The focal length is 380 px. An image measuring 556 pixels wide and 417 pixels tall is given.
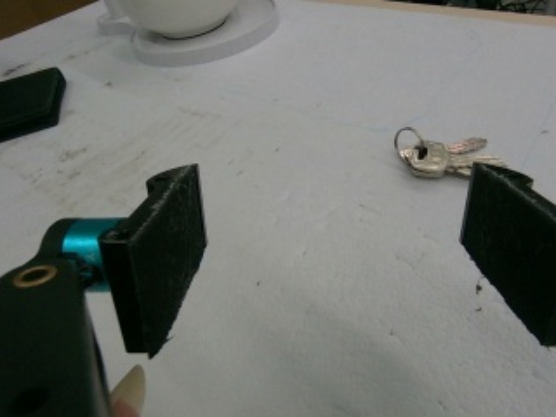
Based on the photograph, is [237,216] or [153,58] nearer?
[237,216]

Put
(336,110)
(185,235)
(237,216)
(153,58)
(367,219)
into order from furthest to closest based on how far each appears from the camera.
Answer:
1. (153,58)
2. (336,110)
3. (237,216)
4. (367,219)
5. (185,235)

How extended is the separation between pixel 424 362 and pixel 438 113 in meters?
0.17

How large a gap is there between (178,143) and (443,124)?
0.19 metres

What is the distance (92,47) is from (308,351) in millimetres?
474

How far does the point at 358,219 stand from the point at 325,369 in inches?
3.20

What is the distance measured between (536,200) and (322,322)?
0.349 feet

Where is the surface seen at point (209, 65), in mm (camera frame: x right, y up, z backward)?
(-67, 142, -377)

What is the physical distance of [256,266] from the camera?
19.4 cm

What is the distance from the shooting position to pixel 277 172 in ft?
0.79

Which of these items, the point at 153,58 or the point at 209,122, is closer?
the point at 209,122

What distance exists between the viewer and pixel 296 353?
0.519 ft

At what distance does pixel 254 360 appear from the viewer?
16.0cm

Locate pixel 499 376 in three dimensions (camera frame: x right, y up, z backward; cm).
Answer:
(8.3, -6.3, -13.6)

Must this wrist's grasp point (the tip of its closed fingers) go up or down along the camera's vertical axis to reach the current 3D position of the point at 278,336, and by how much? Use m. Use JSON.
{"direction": "down", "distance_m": 0.049}

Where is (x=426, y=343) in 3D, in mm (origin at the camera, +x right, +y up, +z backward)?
(61, -55, -150)

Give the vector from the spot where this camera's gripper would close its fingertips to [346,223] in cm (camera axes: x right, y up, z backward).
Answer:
(2.1, -0.2, -9.0)

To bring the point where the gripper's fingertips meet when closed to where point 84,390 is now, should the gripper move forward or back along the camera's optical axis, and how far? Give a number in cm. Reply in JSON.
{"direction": "back", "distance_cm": 6.3}

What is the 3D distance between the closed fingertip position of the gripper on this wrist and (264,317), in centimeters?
7.8

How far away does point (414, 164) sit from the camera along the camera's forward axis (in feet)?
0.70

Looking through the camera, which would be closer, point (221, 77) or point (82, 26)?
point (221, 77)

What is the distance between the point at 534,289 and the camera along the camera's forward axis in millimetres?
80

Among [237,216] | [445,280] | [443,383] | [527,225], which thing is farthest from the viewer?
[237,216]

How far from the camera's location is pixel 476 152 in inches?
8.69

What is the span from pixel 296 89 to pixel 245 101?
1.68 inches

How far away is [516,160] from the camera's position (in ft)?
0.69

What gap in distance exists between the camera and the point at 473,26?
0.33 metres
